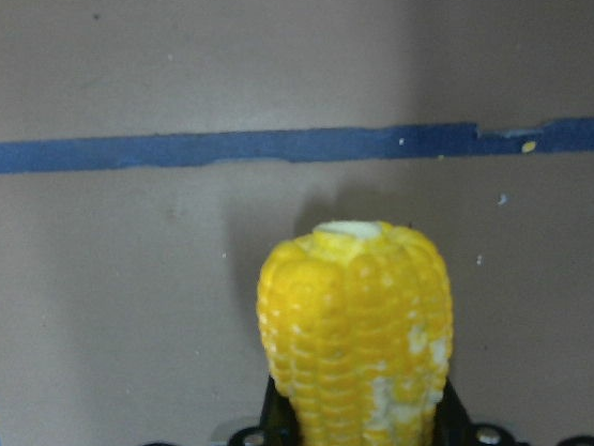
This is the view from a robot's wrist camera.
Question: Tell me the distance from the viewpoint to the point at (517, 210). No need to be exact. Reply in plain English.
Answer: Estimated at 6 inches.

Question: Straight-line distance, the point at (248, 94) to the point at (20, 73)? No need to be exact. Reply in plain English.
Answer: Estimated: 3 inches.

Question: Kindly provide the distance between the point at (517, 210) and the point at (232, 240). No need to be exact. Reply in plain English.
Answer: roughly 4 inches

Question: Between the point at (323, 349) and the point at (259, 345), what's closest to the camera? Reply in plain English.
Answer: The point at (323, 349) is the nearer one.

Question: In this picture, how far from the camera is the point at (232, 240)? No need to be exact. Reply in plain English.
Answer: It's about 7 inches away.

Question: Estimate depth: the point at (248, 94). No need to be exact. Reply in plain English.
Answer: Estimated at 6 inches.

Question: Range to the point at (466, 106)? No need to be exact. Reply in plain English.
Answer: Approximately 6 inches.

